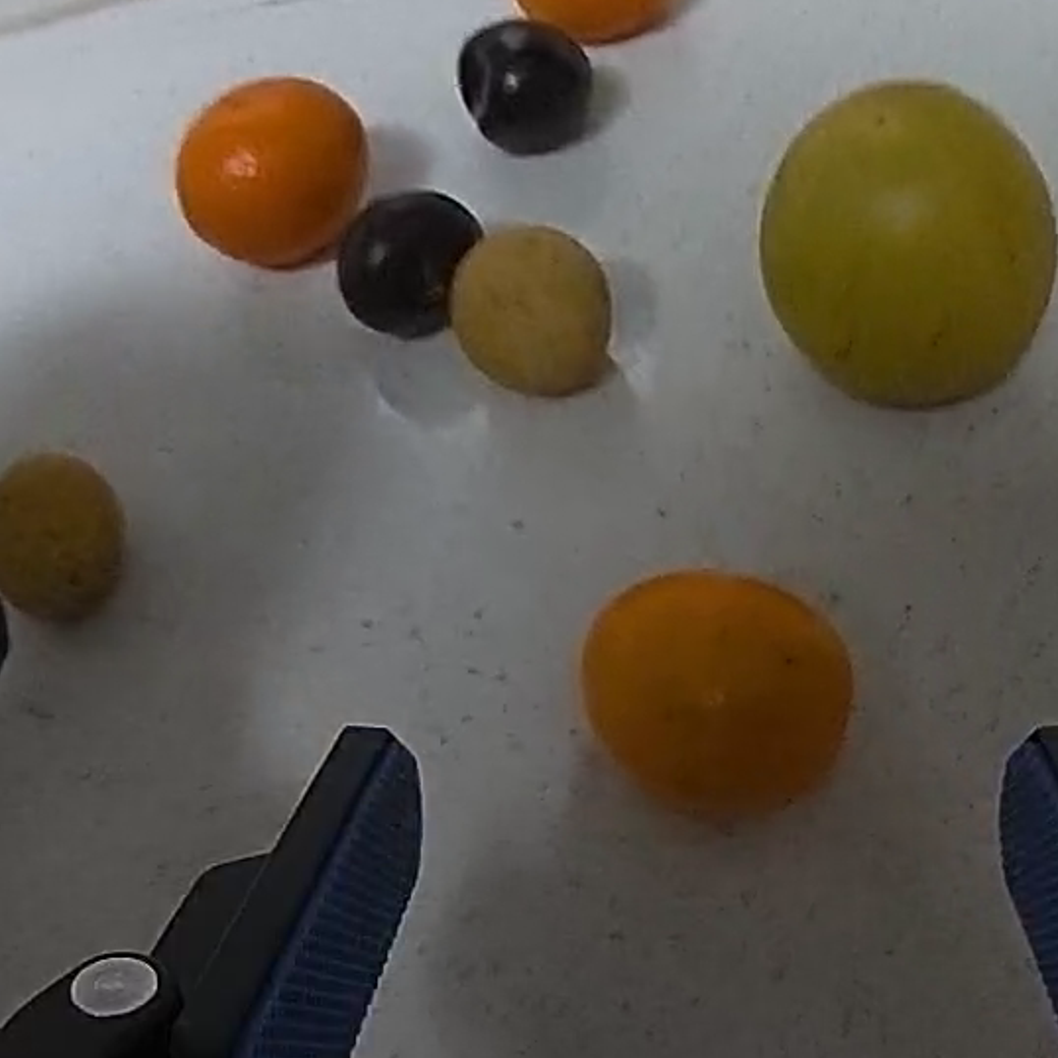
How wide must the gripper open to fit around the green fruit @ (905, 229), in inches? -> 2 in.
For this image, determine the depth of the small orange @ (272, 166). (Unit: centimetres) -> 22 cm.
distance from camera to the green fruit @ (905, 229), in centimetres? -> 17 cm.
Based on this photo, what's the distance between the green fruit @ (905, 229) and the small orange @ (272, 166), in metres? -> 0.12 m.
